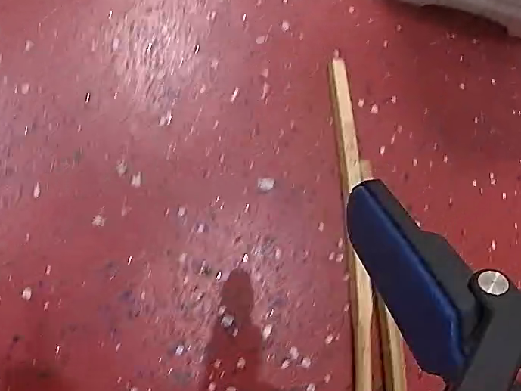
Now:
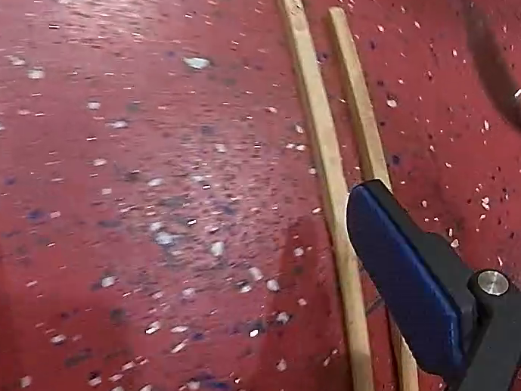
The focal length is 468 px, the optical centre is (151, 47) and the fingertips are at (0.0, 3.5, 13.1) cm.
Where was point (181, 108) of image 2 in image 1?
[249, 218]
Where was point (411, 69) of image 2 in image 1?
[436, 197]
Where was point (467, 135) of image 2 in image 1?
[476, 253]
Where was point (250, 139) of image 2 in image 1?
[302, 249]
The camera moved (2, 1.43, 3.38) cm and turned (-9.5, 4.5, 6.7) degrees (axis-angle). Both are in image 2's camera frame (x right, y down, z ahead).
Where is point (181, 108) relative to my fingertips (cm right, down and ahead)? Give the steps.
Match in image 1: (249, 218)
Lens distortion: too large to triangulate
Depth ≈ 13.8 cm
Right of the camera = (x − centre x) × depth / focal length = (181 − 151) × 13.8 / 468 = 0.9 cm
Down from the camera = (y − centre y) × depth / focal length = (108 − 47) × 13.8 / 468 = 1.8 cm
Offset = (right, down, depth) − fingertips = (0.9, 1.8, 13.8) − (0.0, 3.5, 13.1) = (0.9, -1.7, 0.7) cm
Would closing now pinch that exact spot? maybe
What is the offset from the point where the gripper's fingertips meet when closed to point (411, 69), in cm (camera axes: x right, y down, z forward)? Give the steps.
Match in image 1: (436, 197)
Lens distortion: too large to triangulate
Depth ≈ 15.6 cm
Right of the camera ≈ 9.7 cm
Down from the camera ≈ 0.8 cm
Offset = (right, down, depth) − fingertips = (9.7, 0.8, 15.6) − (0.0, 3.5, 13.1) = (9.7, -2.7, 2.5) cm
Would closing now pinch that exact spot? no
